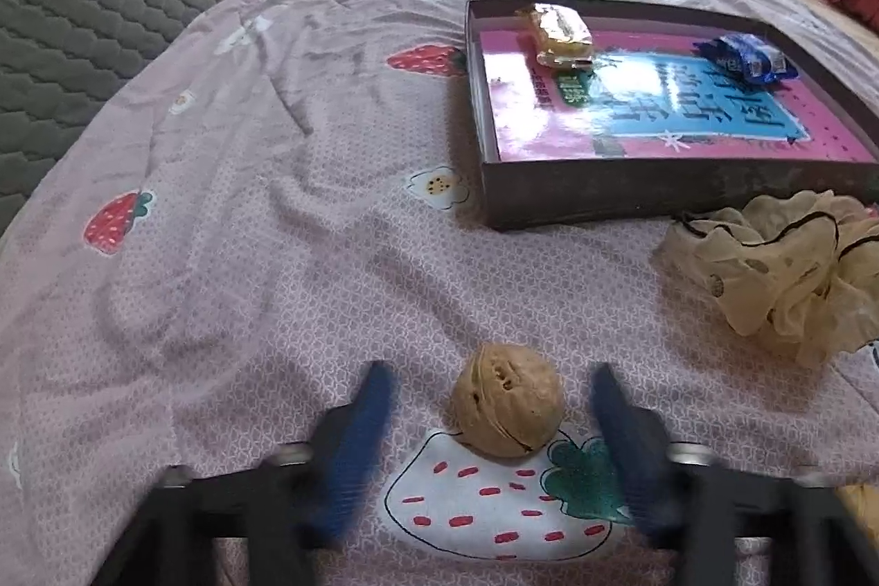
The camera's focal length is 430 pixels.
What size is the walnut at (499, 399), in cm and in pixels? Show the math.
Physical size ≈ 3.3 cm
Edge pixels: (452, 396), (563, 404)
Size in pixels = √((563 − 452)² + (404 − 396)²) = 111 px
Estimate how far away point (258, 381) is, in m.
0.13
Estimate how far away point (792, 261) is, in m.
0.12
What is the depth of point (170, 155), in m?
0.23
